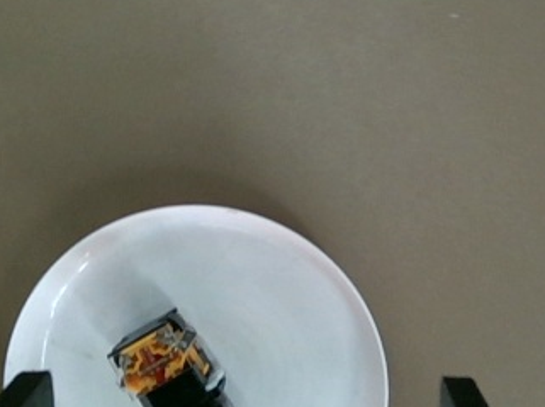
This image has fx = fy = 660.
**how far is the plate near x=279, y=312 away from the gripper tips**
I estimate 165 mm.

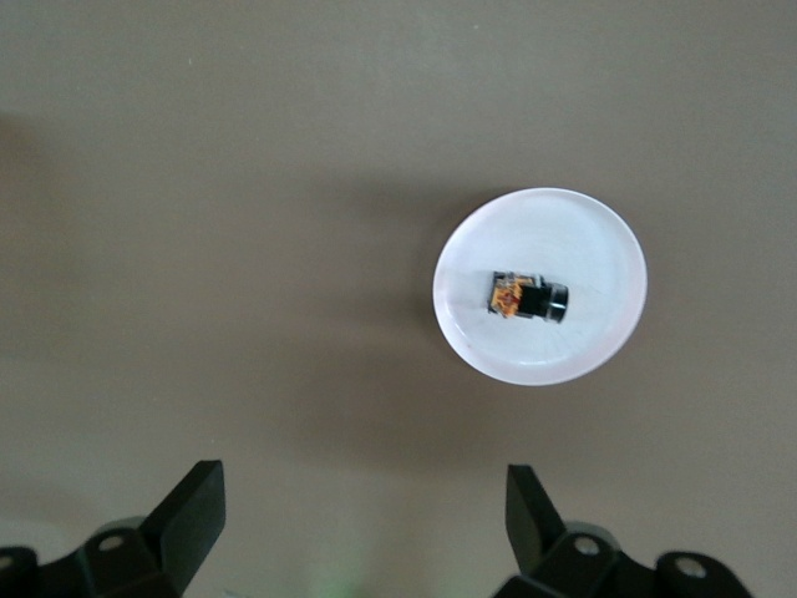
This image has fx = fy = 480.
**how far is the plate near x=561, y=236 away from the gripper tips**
I estimate 321 mm.

